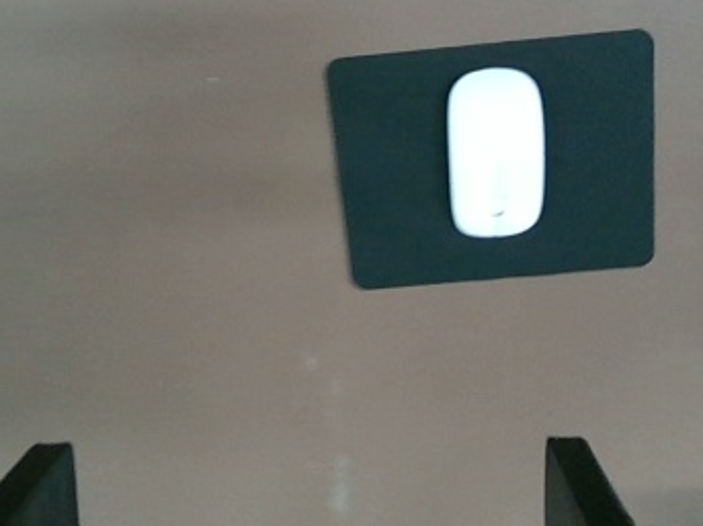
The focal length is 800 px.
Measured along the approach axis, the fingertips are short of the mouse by 13.5 inches.
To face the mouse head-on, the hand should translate 3.5 inches to the right and 2.4 inches up.
